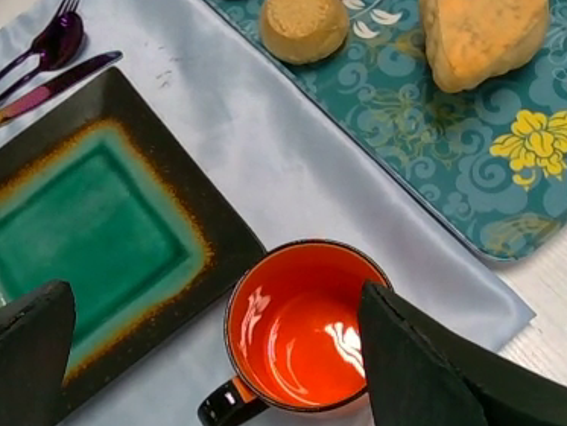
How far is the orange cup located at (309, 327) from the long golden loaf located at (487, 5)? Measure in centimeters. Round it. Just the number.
23
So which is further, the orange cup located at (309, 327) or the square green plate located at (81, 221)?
square green plate
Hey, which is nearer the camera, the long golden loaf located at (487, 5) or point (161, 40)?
long golden loaf located at (487, 5)
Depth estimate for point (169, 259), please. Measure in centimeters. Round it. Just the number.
41
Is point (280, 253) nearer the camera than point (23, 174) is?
yes
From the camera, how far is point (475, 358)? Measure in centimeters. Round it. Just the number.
10
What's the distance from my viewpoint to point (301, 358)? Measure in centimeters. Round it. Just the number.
36
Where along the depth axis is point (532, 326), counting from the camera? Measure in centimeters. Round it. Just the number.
36
